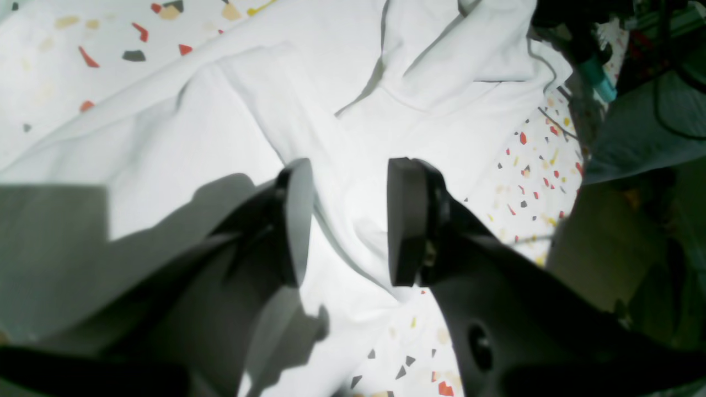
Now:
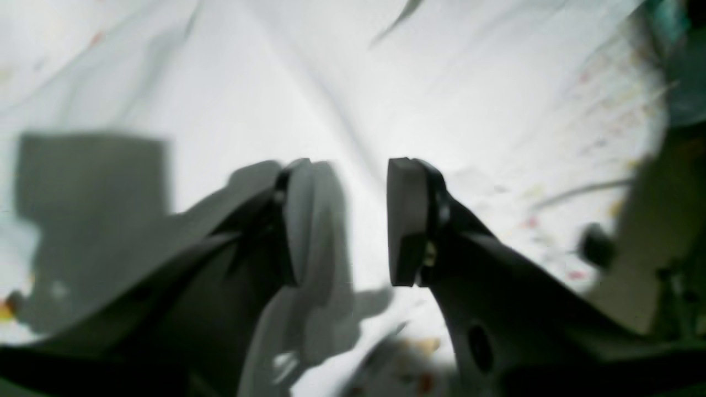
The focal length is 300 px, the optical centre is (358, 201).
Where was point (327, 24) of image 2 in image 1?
[302, 93]
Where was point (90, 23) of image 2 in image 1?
[80, 93]
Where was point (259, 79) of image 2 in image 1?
[238, 142]
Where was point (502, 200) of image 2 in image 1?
hidden
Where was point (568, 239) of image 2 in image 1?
hidden
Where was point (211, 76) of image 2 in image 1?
[193, 140]
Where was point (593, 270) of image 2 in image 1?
hidden
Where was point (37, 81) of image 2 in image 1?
[23, 146]
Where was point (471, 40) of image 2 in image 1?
[431, 105]
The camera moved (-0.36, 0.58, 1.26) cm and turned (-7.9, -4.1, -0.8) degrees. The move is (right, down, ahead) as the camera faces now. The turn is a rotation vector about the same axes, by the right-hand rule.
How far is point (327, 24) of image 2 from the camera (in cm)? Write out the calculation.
Same point in image 1: (302, 93)
Lens distortion: small
Corrected for the turn = (302, 93) rotated by (7.9, 4.1, 0.8) degrees = (323, 44)
Shift in y = 44 - 24 = 20 px
Pixels from centre = 44 - 201 = -157 px
Depth = (focal length × move down - pixels from centre × move ahead) / shift = (300 × 0.58 - (-157) × 1.26) / 20 = (174 - (-197.82)) / 20 = 371.82 / 20 = 18.6 cm
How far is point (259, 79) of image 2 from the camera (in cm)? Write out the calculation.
Same point in image 1: (238, 142)
Lens distortion: small
Corrected for the turn = (238, 142) rotated by (7.9, 4.1, 0.8) degrees = (259, 98)
Shift in y = 98 - 79 = 19 px
Pixels from centre = 98 - 201 = -103 px
Depth = (focal length × move down - pixels from centre × move ahead) / shift = (300 × 0.58 - (-103) × 1.26) / 19 = (174 - (-129.78)) / 19 = 303.78 / 19 = 16.0 cm
